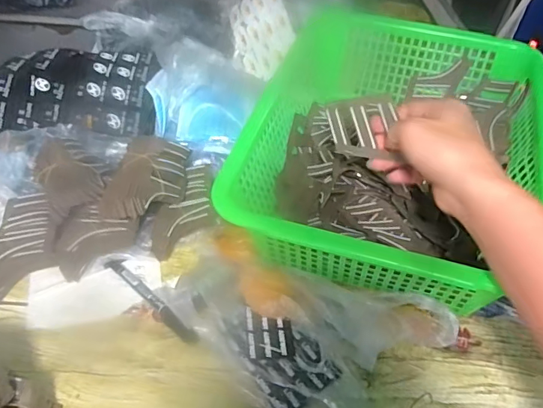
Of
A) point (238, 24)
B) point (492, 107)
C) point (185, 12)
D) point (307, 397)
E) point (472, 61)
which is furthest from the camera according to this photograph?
point (185, 12)

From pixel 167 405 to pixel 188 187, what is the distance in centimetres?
21.8

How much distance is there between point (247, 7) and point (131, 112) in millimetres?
280

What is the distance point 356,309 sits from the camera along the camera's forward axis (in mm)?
438

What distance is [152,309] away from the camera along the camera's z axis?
0.467 m

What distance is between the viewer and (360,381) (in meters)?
0.432

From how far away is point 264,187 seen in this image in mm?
483

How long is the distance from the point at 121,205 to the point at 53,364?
156 millimetres

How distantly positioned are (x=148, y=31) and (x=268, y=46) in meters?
0.200

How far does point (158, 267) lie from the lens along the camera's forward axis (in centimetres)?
49.7

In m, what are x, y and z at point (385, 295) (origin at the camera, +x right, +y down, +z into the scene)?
(0.103, 0.083, 0.429)

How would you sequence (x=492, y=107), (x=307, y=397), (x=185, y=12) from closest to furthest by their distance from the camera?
(x=307, y=397) < (x=492, y=107) < (x=185, y=12)

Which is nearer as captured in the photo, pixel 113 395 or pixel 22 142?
pixel 113 395

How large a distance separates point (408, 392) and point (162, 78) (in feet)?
1.417

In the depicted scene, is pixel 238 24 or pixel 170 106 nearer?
pixel 170 106

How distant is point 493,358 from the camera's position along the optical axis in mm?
450

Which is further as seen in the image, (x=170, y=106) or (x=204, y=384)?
(x=170, y=106)

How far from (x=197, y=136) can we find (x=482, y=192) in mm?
326

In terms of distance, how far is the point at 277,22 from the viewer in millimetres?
696

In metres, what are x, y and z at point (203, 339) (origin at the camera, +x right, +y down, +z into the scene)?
(-0.064, 0.127, 0.445)

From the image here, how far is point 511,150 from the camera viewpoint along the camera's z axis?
1.635 feet

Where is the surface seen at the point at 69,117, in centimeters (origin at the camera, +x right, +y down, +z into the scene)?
(-23.0, -9.9, 53.9)

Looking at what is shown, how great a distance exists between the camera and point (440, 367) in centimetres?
44.7
